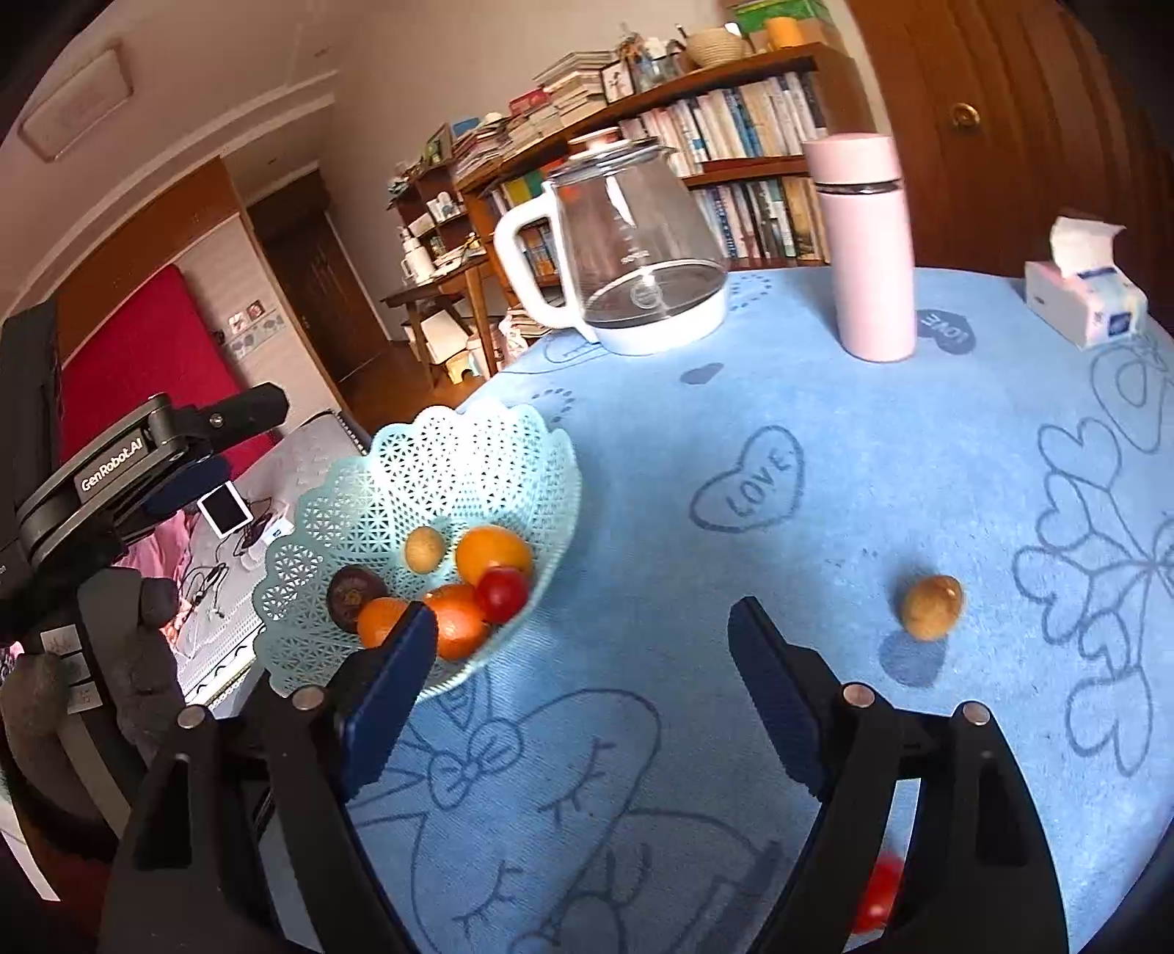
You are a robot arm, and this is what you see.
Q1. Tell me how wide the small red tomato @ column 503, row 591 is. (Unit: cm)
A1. 2.3 centimetres.

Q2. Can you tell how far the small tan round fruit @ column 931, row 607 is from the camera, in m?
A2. 0.126 metres.

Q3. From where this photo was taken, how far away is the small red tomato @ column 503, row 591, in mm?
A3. 194 millimetres.

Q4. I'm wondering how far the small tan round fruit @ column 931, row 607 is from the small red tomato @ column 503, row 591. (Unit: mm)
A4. 178 millimetres.

